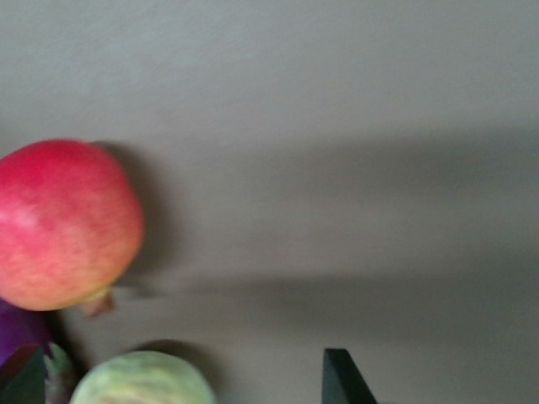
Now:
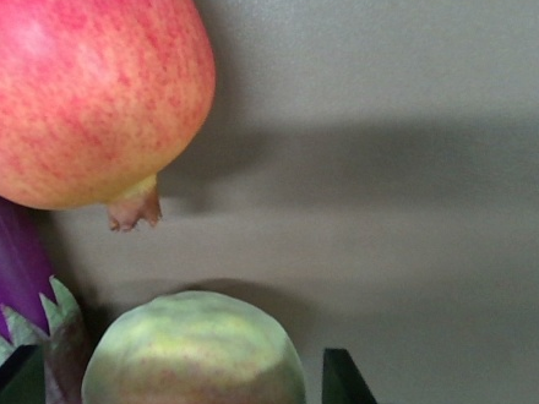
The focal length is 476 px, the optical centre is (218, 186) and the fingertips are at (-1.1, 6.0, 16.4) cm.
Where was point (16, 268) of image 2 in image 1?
[28, 338]
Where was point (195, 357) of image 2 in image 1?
[133, 397]
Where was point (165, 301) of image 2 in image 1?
[121, 359]
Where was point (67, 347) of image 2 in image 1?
[63, 388]
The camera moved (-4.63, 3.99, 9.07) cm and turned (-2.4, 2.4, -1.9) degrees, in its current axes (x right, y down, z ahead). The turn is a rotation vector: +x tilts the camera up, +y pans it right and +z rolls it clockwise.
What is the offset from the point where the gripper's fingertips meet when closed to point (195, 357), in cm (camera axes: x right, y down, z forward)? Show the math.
Match in image 1: (133, 397)
Lens distortion: small
Without the rotation = (133, 397) rotated by (2.4, -2.4, 1.9) degrees = (107, 372)
Shift in x = 107 − 195 = -88 px
Pixels from centre = 107 − 218 = -111 px
Depth = (focal length × move right − pixels from centre × move ahead) ÷ shift = (476 × (-4.63) − (-111) × 9.07) ÷ (-88) = (-2203.88 − (-1006.77)) ÷ (-88) = -1197.11 ÷ (-88) = 13.6 cm
Right of the camera = (x − centre x) × depth ÷ focal length = (195 − 218) × 13.6 ÷ 476 = -0.7 cm
Down from the camera = (y − centre y) × depth ÷ focal length = (357 − 186) × 13.6 ÷ 476 = 4.9 cm
From the fingertips = (right, down, depth) − fingertips = (-0.7, 4.9, 13.6) − (-1.1, 6.0, 16.4) = (0.4, -1.1, -2.8) cm
Between the fingers? maybe
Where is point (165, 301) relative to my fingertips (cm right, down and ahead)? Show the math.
Match in image 1: (121, 359)
Lens distortion: small
Without the rotation = (121, 359) rotated by (2.4, -2.4, 1.9) degrees = (96, 335)
Shift in x = 96 − 165 = -69 px
Pixels from centre = 96 − 218 = -122 px
Depth = (focal length × move right − pixels from centre × move ahead) ÷ shift = (476 × (-4.63) − (-122) × 9.07) ÷ (-69) = (-2203.88 − (-1106.54)) ÷ (-69) = -1097.34 ÷ (-69) = 15.9 cm
Right of the camera = (x − centre x) × depth ÷ focal length = (165 − 218) × 15.9 ÷ 476 = -1.8 cm
Down from the camera = (y − centre y) × depth ÷ focal length = (301 − 186) × 15.9 ÷ 476 = 3.8 cm
From the fingertips = (right, down, depth) − fingertips = (-1.8, 3.8, 15.9) − (-1.1, 6.0, 16.4) = (-0.7, -2.2, -0.5) cm
Between the fingers? no
